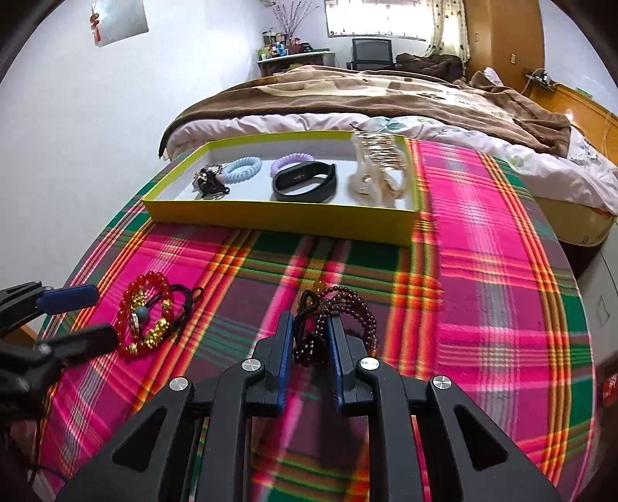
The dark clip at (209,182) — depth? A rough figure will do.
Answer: Roughly 25 cm.
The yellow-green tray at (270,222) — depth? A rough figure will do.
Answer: Roughly 19 cm.
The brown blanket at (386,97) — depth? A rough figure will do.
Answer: Roughly 66 cm.
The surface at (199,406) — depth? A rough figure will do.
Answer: Roughly 6 cm.
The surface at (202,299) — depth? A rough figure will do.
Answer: Roughly 16 cm.
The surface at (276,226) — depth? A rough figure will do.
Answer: Roughly 19 cm.
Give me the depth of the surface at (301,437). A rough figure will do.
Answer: The surface at (301,437) sits about 10 cm away.
